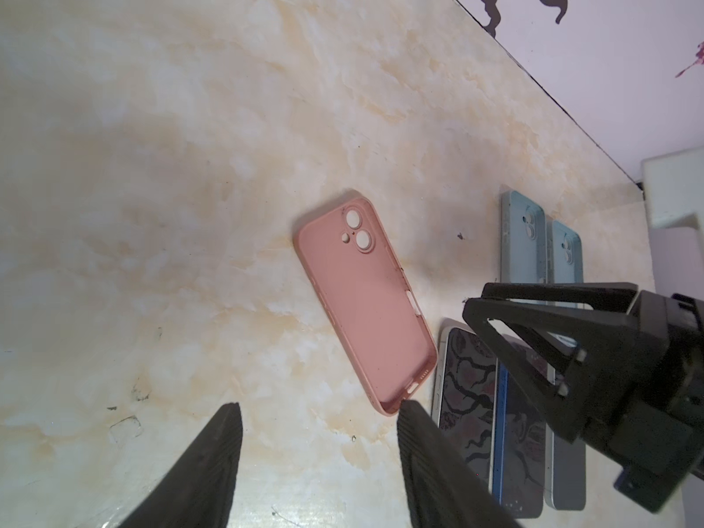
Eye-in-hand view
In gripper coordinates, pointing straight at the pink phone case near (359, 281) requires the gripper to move down.
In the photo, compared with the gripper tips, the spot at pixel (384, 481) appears lower.
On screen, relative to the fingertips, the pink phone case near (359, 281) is higher.
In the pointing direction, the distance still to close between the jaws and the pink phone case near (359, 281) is 138 millimeters.
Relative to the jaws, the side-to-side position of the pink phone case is 34 millimeters to the right.
